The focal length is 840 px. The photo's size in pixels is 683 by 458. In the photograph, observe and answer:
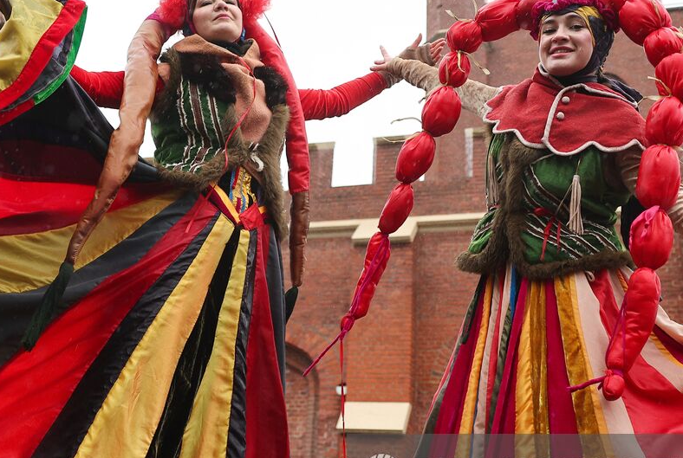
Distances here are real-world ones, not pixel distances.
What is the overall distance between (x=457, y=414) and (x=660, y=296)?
0.79 metres

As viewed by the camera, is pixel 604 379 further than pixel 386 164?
No

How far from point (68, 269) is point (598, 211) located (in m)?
1.86

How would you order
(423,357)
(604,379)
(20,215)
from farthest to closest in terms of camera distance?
1. (423,357)
2. (20,215)
3. (604,379)

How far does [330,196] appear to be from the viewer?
13137mm

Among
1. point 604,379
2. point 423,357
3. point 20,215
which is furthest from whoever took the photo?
point 423,357

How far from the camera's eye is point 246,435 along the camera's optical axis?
293 cm

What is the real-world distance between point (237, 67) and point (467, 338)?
1365 millimetres

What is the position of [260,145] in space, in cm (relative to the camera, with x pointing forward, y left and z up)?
(331, 32, 33)

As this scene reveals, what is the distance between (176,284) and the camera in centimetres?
292

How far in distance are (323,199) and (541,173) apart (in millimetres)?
10117

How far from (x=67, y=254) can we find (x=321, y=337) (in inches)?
382

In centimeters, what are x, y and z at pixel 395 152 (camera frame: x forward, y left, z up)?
(1278, -83, 117)

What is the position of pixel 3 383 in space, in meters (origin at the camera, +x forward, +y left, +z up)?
(2.70, 1.08, -0.49)

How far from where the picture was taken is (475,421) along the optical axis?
282 cm

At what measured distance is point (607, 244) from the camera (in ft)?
9.72

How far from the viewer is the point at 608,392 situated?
8.12 feet

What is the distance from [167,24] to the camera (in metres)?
3.42

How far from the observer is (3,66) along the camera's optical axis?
8.84 feet

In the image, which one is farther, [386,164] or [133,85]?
[386,164]

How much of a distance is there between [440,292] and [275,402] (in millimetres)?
9121

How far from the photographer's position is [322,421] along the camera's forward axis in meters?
11.8

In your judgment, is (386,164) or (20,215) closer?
(20,215)
